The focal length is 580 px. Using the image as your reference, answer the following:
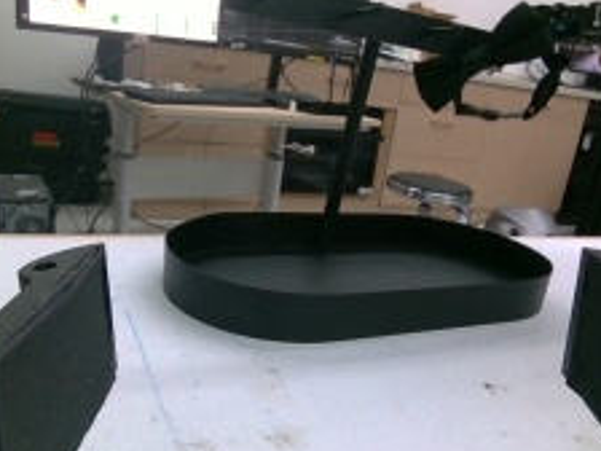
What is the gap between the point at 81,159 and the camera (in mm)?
2709

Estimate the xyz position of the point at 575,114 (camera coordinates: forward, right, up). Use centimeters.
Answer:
(334.2, 154.4, 62.4)

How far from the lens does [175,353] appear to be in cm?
29.9

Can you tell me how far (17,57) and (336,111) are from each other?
72.48 inches

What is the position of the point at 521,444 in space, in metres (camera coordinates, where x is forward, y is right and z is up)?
(0.263, 0.100, -0.099)

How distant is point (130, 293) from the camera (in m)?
0.361

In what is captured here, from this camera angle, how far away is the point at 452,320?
1.215ft

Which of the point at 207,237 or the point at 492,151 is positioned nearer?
the point at 207,237

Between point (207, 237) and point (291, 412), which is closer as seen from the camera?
point (291, 412)

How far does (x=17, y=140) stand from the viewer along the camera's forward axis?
262.0cm

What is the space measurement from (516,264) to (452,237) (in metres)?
0.062

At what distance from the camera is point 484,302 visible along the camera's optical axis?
37.6 cm

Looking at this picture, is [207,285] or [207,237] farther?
[207,237]

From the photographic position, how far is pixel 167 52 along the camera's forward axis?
8.427 feet

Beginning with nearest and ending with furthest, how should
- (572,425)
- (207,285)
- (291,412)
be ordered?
(291,412) → (572,425) → (207,285)

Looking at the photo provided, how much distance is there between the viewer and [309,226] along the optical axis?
0.481m

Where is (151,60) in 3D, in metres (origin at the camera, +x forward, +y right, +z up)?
(2.548, -0.650, 0.718)

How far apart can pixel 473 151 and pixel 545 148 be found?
0.483 m

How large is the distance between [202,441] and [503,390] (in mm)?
164

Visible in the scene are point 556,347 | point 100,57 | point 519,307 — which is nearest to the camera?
point 556,347

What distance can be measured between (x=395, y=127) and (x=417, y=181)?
86.2 centimetres

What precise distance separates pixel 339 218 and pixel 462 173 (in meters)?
2.850

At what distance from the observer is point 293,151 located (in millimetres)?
2741
